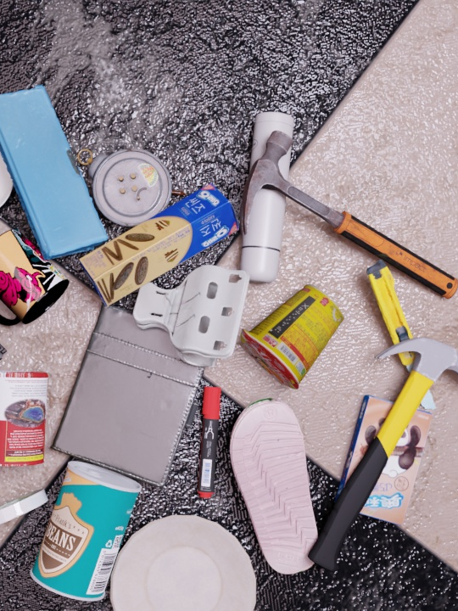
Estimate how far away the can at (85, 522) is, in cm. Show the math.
Opposite edges: (107, 469), (63, 596)
Actual span across the line of sight ≈ 17.1 cm
Span in the image = √((107 − 63)² + (596 − 469)²) = 134 px
Focal length ≈ 780 px
Distance = focal length × actual span / span in the image = 780 × 17.1 / 134 = 99.5 cm
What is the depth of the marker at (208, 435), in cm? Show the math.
Opposite edges: (212, 386), (206, 499)
Actual span across the line of sight ≈ 15.0 cm
Span in the image = √((212 − 206)² + (499 − 386)²) = 113 px
Distance = focal length × actual span / span in the image = 780 × 15.0 / 113 = 103.5 cm
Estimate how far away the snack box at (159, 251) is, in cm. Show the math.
Opposite edges: (93, 283), (231, 203)
Actual span across the line of sight ≈ 20.8 cm
Span in the image = √((231 − 93)² + (283 − 203)²) = 160 px
Distance = focal length × actual span / span in the image = 780 × 20.8 / 160 = 101.4 cm
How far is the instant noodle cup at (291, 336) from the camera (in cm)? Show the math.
Opposite edges: (325, 294), (262, 366)
Actual span across the line of sight ≈ 12.3 cm
Span in the image = √((325 − 262)² + (366 − 294)²) = 96 px
Distance = focal length × actual span / span in the image = 780 × 12.3 / 96 = 99.9 cm
